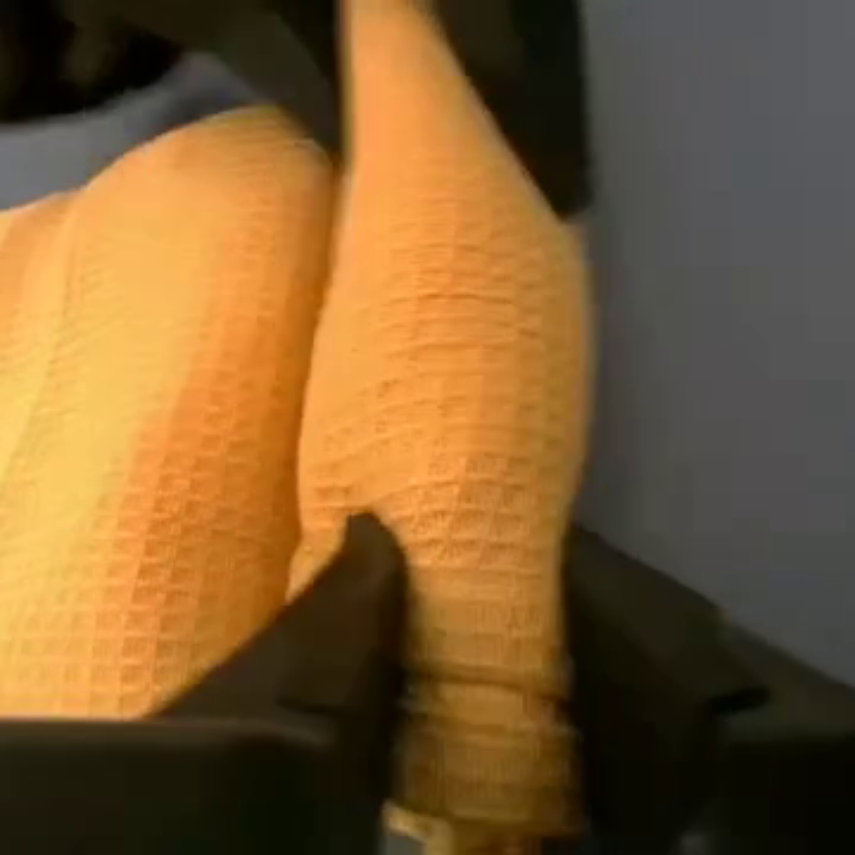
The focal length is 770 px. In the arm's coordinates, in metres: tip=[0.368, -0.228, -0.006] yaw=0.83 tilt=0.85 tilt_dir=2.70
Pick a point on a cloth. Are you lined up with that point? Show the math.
Cloth: pixel (22, 428)
Spot straight below the gripper: (467, 572)
Offset right in the picture ≈ -0.098 m
Offset up in the picture ≈ 0.042 m
Picture right, in the arm's axes = (cos(yaw), sin(yaw)) = (cos(0.83), sin(0.83)) = (0.675, 0.738)
Picture up, in the arm's axes = (-sin(yaw), cos(yaw)) = (-0.738, 0.675)
Move = offset right · picture right + offset up · picture up = -0.098 · (0.675, 0.738) + 0.042 · (-0.738, 0.675) = (-0.097, -0.044) m
Goal = tip + move = (0.368, -0.228) + (-0.097, -0.044) = (0.271, -0.272) m
Length of the move = √((-0.097)² + (-0.044)²) = 0.107 m
Lined up (within 0.02 m)? 0.107 ≥ 0.02, so no
